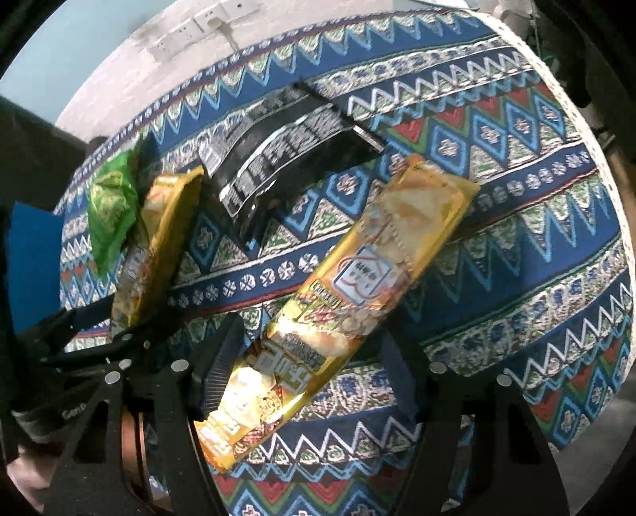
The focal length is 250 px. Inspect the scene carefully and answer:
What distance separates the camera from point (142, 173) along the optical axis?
0.610 feet

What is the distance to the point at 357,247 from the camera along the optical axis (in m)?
0.102

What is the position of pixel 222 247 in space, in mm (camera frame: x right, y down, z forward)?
(-55, -6, 153)

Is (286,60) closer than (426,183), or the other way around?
(426,183)

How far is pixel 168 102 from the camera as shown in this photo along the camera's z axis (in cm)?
17.6

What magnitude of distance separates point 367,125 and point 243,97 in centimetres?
10.3

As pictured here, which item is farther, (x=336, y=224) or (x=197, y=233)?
(x=197, y=233)

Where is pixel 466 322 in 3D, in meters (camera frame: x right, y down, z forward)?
(0.081, 0.033, 0.103)

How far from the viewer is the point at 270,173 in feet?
0.402

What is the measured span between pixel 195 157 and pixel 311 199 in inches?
4.20

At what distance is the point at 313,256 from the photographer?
13.4 centimetres

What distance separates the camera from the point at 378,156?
0.431ft

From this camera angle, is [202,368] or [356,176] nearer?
[202,368]

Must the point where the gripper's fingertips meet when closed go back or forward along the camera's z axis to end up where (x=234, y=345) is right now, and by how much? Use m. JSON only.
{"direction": "back", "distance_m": 0.029}

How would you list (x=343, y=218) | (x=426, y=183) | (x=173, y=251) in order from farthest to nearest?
(x=173, y=251) → (x=343, y=218) → (x=426, y=183)

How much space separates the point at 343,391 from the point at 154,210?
167 millimetres

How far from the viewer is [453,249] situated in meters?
0.111

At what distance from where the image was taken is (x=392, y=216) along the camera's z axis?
3.97 inches

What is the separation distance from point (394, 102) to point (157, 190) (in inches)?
6.94

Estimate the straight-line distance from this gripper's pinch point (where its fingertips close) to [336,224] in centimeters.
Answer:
5.7

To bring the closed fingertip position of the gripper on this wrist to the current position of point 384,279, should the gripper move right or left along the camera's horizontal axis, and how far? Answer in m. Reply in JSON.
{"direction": "right", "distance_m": 0.030}

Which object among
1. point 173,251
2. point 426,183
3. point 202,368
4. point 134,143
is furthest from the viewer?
point 134,143

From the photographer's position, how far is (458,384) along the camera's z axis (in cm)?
6.1

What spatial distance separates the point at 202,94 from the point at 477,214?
0.230 metres

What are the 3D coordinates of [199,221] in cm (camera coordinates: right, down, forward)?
(-7.7, -2.5, 16.1)

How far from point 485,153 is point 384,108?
0.070 m

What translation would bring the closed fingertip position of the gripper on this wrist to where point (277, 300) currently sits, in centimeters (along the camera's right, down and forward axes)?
(-1.8, -1.2, 0.7)
